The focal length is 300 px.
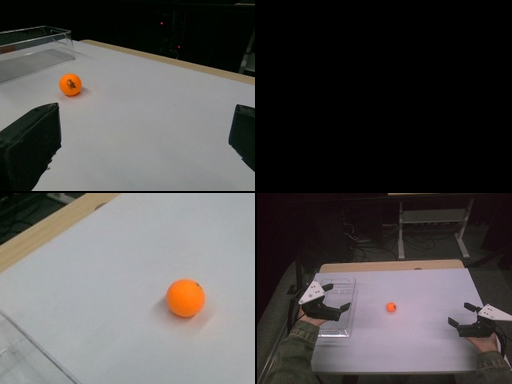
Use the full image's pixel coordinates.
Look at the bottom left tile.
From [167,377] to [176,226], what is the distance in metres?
0.255

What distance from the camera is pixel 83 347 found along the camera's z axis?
33.0 centimetres

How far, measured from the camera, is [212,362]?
306 millimetres

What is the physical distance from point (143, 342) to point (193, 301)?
6.8 centimetres

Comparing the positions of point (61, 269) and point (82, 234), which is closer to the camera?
point (61, 269)

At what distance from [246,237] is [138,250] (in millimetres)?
151

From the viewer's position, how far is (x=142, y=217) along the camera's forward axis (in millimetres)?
502

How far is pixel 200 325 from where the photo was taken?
0.337 metres

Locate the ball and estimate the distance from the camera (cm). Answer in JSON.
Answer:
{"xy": [185, 299], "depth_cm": 32.0}

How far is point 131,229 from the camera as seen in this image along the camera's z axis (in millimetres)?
479

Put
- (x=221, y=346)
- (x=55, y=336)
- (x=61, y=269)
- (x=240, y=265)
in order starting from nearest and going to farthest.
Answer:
(x=221, y=346) → (x=55, y=336) → (x=240, y=265) → (x=61, y=269)

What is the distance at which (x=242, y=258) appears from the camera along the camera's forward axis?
40.7 centimetres

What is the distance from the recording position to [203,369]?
301 mm

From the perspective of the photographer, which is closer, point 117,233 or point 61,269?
point 61,269

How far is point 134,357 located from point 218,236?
232mm

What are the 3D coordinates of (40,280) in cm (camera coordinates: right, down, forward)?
(-12.3, -1.2, 41.4)

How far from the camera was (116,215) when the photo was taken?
1.690 ft

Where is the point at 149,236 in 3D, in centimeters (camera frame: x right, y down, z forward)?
(3.3, -8.1, 46.2)
